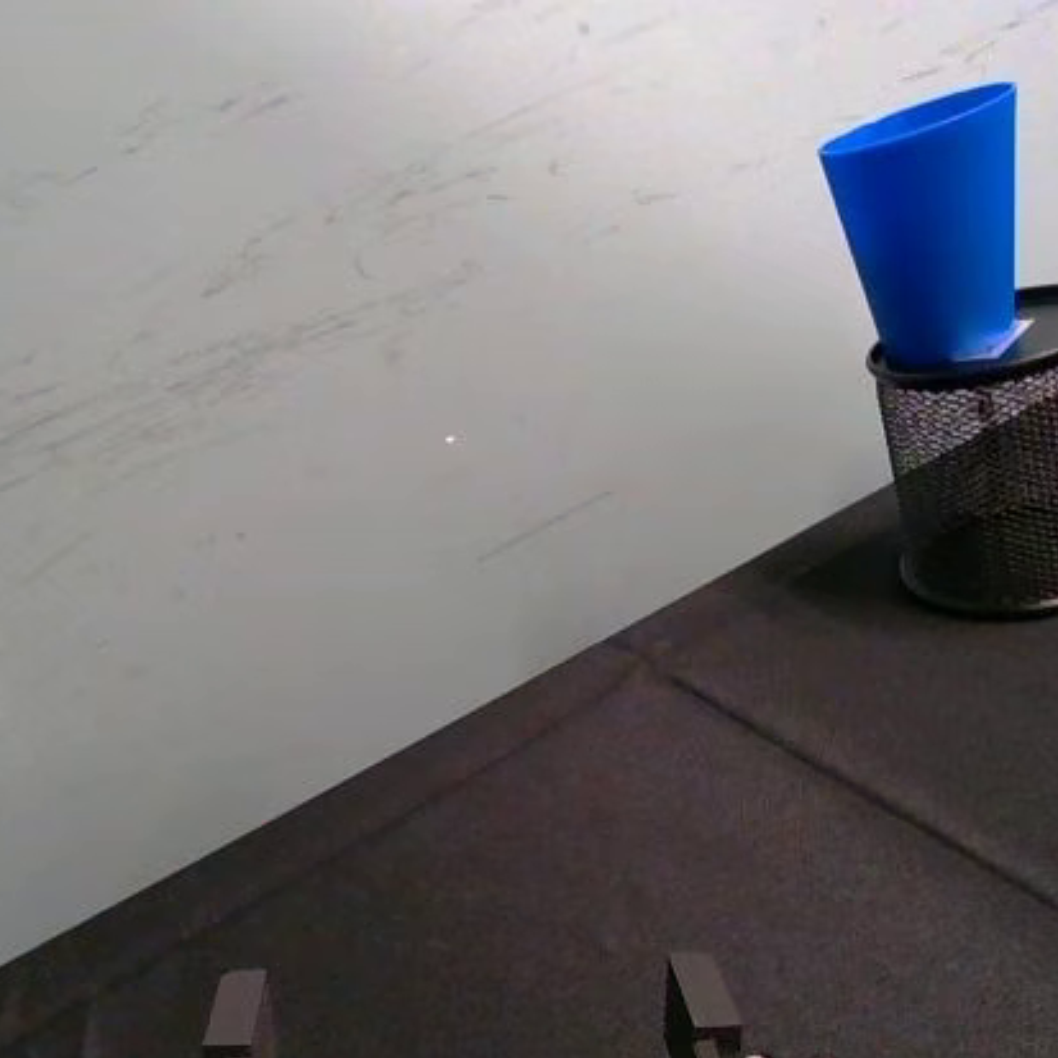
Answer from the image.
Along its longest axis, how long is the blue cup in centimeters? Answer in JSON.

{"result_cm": 9.5}

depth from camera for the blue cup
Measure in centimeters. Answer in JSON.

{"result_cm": 33.6}

